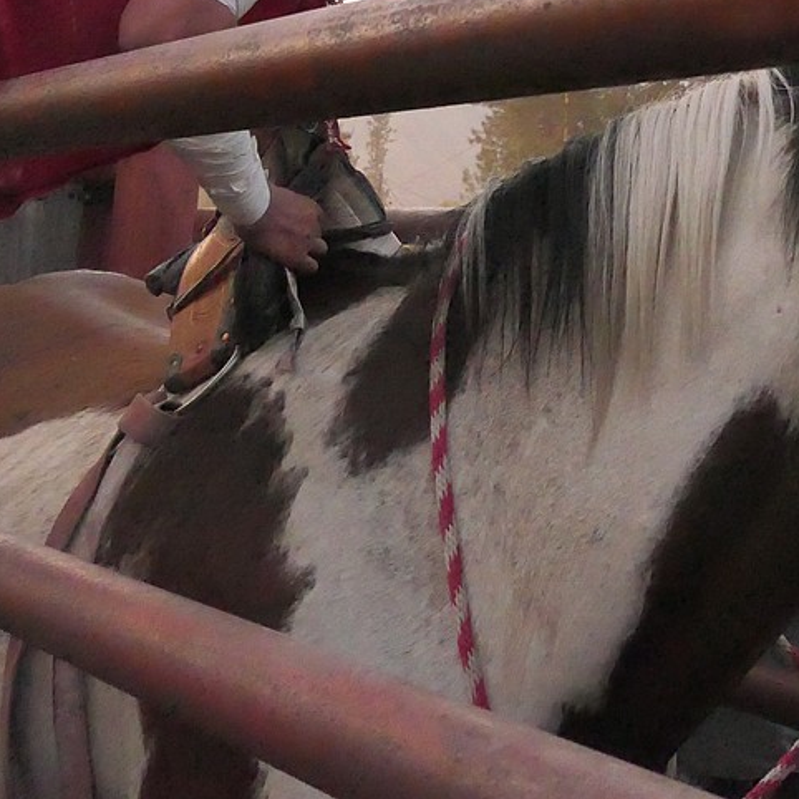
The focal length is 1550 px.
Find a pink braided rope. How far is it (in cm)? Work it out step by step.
Position in the image: (443, 473)
Opposite edges: (463, 224), (478, 705)
Apparent span = sqrt((478 - 463)^2 + (705 - 224)^2) = 481 px
True span ≈ 43.1 cm
Depth = focal length * true span / apparent span = 1550 * 43.1 / 481 = 138.9 cm
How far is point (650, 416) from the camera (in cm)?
131.2
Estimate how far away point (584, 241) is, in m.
1.40
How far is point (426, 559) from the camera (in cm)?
137.1
